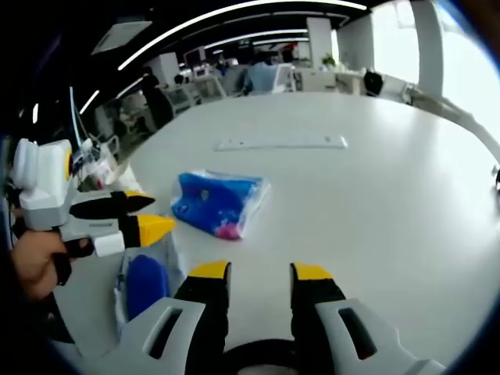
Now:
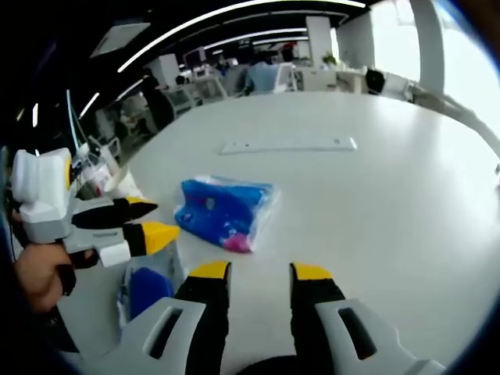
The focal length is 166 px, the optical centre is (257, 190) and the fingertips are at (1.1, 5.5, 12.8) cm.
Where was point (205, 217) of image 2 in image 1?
[199, 208]
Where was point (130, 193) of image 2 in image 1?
[130, 186]
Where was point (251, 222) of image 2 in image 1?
[241, 211]
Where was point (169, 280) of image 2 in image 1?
[165, 266]
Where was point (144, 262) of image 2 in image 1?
[141, 249]
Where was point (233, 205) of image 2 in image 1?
[225, 197]
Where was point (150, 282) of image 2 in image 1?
[146, 269]
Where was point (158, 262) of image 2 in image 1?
[154, 249]
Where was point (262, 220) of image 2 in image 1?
[251, 210]
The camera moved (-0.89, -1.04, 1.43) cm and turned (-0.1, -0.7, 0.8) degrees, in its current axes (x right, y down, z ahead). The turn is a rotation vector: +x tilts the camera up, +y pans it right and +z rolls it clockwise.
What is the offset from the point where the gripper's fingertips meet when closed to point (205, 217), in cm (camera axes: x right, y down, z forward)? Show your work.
Match in image 1: (199, 208)
Lens distortion: small
Corrected for the turn = (199, 208) rotated by (0.1, 0.7, -0.8) degrees = (202, 208)
Disparity in y = 208 - 217 = -9 px, too small to triangulate
Depth ≈ 21.7 cm
Right of the camera ≈ -7.2 cm
Down from the camera ≈ 3.8 cm
Offset = (right, down, depth) - fingertips = (-7.2, 3.8, 21.7) - (1.1, 5.5, 12.8) = (-8.3, -1.7, 8.9) cm
Would the fingertips close on that exact spot? no
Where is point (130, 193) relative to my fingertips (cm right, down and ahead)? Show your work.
Match in image 1: (130, 186)
Lens distortion: too large to triangulate
Depth ≈ 23.2 cm
Right of the camera ≈ -22.7 cm
Down from the camera ≈ 0.6 cm
Offset = (right, down, depth) - fingertips = (-22.7, 0.6, 23.2) - (1.1, 5.5, 12.8) = (-23.8, -4.9, 10.4) cm
Would the fingertips close on that exact spot? no
